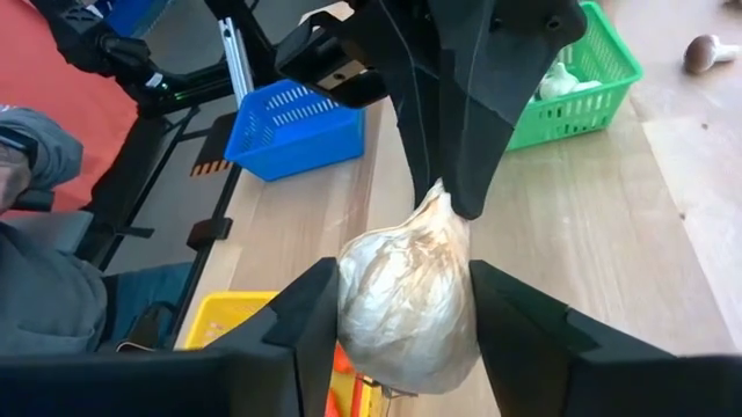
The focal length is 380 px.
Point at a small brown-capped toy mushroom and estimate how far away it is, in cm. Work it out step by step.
Pixel: (707, 52)
Opposite edges: (703, 35), (714, 62)
Apparent span = sqrt((714 - 703)^2 + (62 - 35)^2) = 29 px
Physical span: about 2.3 cm
Depth = focal length * physical span / apparent span = 380 * 2.3 / 29 = 30.1 cm
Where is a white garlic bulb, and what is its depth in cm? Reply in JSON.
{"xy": [406, 306], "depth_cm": 9.2}
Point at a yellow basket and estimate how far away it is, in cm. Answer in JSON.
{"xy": [227, 308], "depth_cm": 29.4}
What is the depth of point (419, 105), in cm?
12.8
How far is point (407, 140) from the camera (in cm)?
13.0
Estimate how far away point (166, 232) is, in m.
1.89
